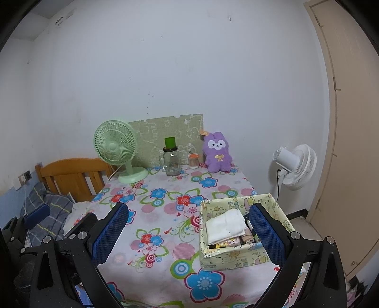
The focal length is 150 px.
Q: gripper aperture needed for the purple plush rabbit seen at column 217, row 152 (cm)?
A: I'd say 11.9 centimetres.
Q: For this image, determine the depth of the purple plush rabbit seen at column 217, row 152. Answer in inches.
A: 28.2 inches.
